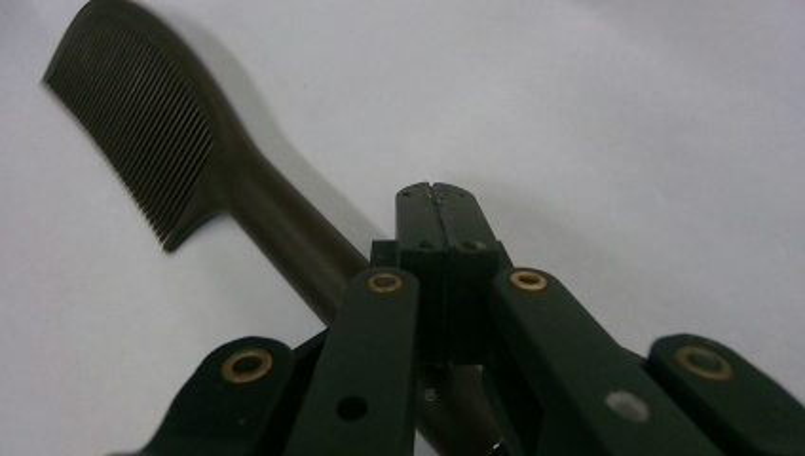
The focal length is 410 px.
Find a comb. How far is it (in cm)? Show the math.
Position in the image: (126, 76)
Opposite edges: (145, 216), (244, 133)
Apparent size = √((244 − 145)² + (216 − 133)²) = 129 px
Real size ≈ 4.4 cm
Depth = focal length × real size ÷ apparent size = 410 × 4.4 ÷ 129 = 14.0 cm
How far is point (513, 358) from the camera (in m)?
0.069
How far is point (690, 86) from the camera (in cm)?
10.7
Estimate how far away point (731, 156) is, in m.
0.100
